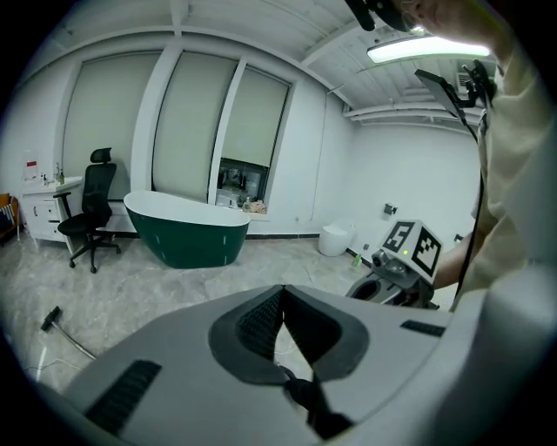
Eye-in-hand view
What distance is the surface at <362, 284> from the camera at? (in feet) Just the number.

0.6

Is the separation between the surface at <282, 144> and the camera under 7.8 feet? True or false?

true

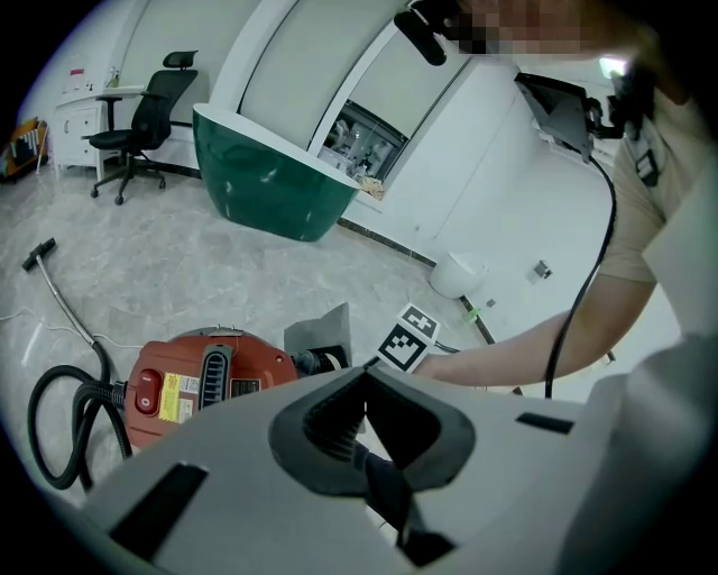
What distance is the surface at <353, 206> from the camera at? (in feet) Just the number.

5.6

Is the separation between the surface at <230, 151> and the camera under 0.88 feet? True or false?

false

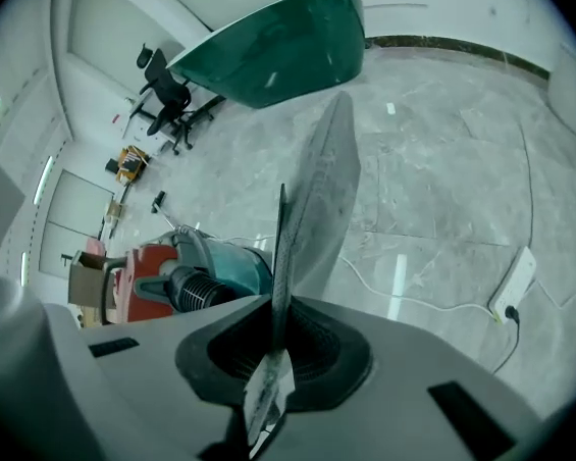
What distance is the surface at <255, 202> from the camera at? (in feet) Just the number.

2.2

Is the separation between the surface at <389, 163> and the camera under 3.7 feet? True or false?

true

